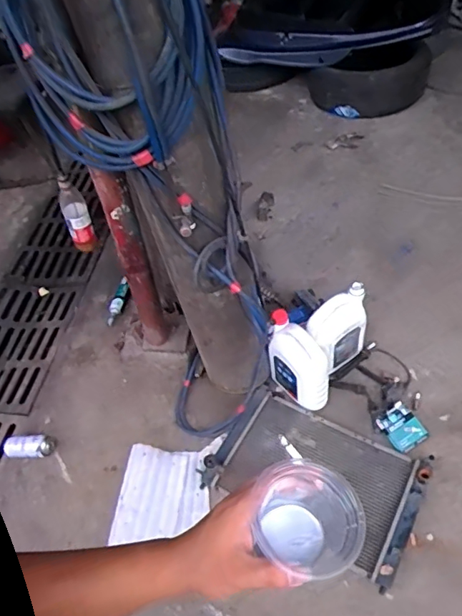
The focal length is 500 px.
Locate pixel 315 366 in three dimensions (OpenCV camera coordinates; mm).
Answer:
(243, 168, 1430)

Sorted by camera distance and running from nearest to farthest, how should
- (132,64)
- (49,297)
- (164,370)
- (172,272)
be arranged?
(132,64) < (172,272) < (164,370) < (49,297)

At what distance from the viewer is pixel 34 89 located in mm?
947

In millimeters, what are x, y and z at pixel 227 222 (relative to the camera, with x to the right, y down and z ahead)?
(-7, -192, 1127)

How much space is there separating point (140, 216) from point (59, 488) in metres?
0.838

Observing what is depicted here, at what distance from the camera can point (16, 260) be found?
224.6 cm

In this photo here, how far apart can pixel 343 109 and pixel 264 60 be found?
467 mm

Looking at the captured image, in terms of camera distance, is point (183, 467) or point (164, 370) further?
point (164, 370)

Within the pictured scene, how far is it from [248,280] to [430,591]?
88.2cm

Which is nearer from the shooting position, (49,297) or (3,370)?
(3,370)

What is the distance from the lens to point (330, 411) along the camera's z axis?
1.521 metres

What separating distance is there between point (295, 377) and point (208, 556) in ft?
3.571

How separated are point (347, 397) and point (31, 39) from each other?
126.8cm

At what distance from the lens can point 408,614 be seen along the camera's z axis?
1.190m

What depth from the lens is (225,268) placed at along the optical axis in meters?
1.115

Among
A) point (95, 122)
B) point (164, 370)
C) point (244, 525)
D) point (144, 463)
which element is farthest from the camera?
point (164, 370)

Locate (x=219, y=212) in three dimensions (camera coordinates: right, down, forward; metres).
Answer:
(-0.024, -0.212, 1.106)

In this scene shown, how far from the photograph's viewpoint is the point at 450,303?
175.2cm

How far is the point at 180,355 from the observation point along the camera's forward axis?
1633mm

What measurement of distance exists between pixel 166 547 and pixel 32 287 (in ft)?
6.004

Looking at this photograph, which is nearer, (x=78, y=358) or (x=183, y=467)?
(x=183, y=467)

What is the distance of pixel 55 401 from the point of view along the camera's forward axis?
1.727 m

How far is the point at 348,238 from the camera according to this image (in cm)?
204.3
